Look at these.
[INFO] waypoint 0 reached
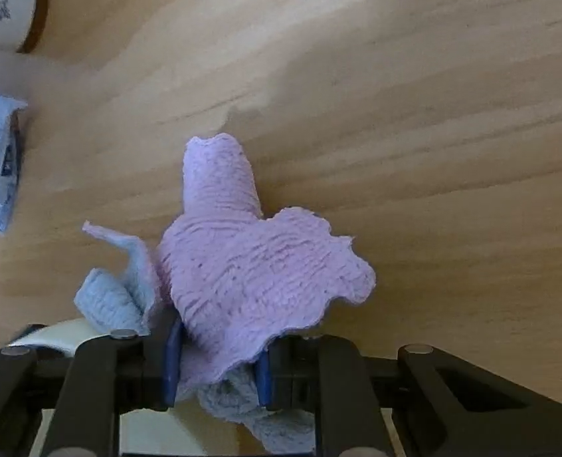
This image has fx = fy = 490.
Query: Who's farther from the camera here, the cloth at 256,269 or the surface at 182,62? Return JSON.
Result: {"answer": "surface at 182,62"}
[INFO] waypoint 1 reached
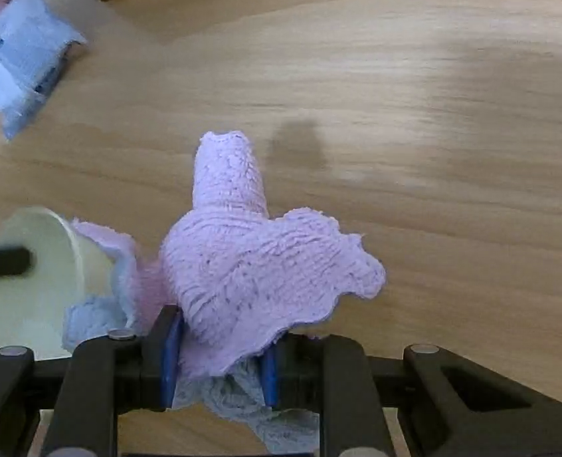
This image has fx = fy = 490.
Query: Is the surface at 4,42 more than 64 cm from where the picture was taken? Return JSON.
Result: {"answer": false}
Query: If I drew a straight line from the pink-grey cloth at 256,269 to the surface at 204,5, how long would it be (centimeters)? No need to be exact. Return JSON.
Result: {"answer_cm": 28}
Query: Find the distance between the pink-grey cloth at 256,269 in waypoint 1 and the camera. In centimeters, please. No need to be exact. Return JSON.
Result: {"answer_cm": 11}
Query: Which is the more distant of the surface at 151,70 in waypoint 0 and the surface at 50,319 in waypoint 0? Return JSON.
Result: {"answer": "surface at 50,319 in waypoint 0"}
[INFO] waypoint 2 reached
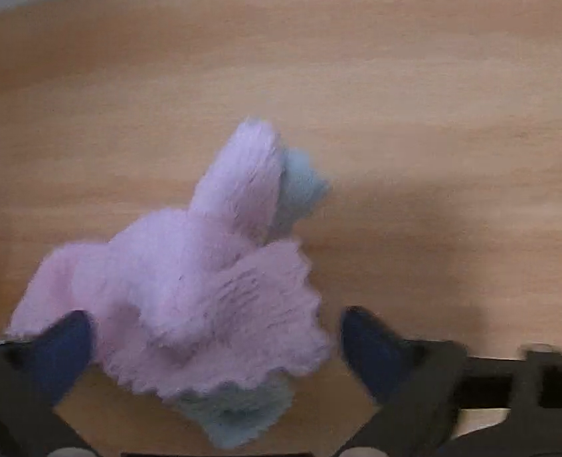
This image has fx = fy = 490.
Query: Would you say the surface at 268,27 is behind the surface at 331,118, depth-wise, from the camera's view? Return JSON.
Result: {"answer": true}
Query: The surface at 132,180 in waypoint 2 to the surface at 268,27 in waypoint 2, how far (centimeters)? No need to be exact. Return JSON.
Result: {"answer_cm": 12}
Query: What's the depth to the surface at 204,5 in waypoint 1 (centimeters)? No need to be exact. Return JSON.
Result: {"answer_cm": 33}
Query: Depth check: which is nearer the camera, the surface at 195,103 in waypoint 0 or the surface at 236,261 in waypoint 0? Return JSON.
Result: {"answer": "surface at 236,261 in waypoint 0"}
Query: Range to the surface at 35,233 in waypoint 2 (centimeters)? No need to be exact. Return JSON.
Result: {"answer_cm": 22}
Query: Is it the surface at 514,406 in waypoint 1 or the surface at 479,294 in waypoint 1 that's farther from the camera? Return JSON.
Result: {"answer": "surface at 479,294 in waypoint 1"}
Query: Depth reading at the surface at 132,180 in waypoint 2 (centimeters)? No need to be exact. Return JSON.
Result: {"answer_cm": 22}
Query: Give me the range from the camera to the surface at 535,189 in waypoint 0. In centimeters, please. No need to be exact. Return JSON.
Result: {"answer_cm": 14}
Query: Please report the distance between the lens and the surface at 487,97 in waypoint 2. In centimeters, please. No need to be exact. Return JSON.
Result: {"answer_cm": 21}
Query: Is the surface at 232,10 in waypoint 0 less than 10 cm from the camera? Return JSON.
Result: {"answer": false}
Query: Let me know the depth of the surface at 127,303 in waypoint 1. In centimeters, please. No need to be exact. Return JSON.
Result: {"answer_cm": 13}
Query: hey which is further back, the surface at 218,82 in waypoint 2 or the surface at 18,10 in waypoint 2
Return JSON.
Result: {"answer": "surface at 18,10 in waypoint 2"}
